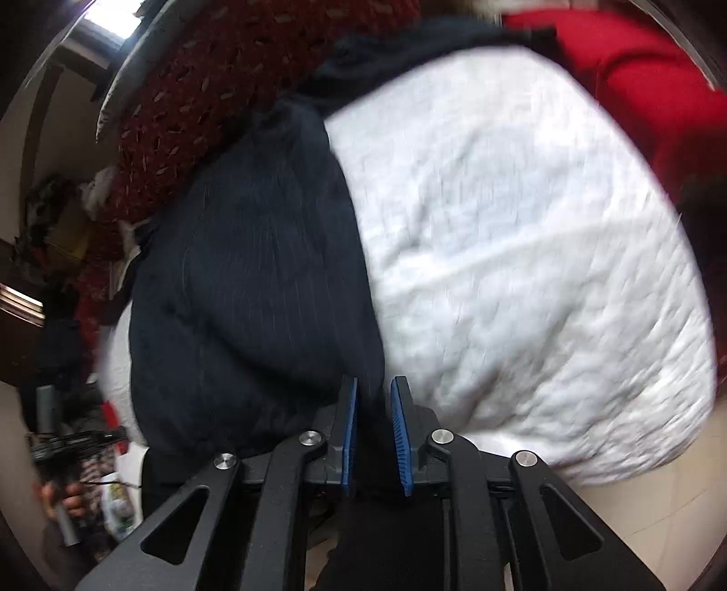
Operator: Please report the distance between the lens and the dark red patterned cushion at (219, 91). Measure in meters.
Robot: Close to 0.415 meters.
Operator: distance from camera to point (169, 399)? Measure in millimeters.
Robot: About 265 millimeters.
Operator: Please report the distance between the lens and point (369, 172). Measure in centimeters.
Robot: Approximately 21.5 centimeters.
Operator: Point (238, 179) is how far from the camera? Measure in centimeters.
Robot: I'd say 30.9 centimeters.
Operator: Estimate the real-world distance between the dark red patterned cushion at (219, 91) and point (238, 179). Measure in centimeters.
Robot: Best guess: 36.0 centimeters.
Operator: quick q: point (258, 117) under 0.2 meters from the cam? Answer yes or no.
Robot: no
